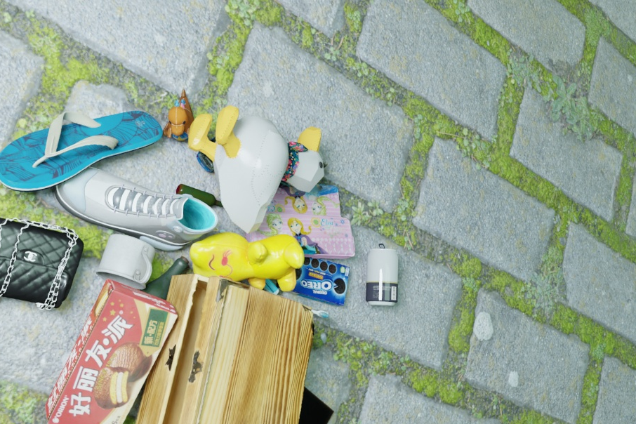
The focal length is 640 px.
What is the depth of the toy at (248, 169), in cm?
112.3
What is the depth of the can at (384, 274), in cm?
133.1
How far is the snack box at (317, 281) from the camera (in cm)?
127.0
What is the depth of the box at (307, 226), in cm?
124.6
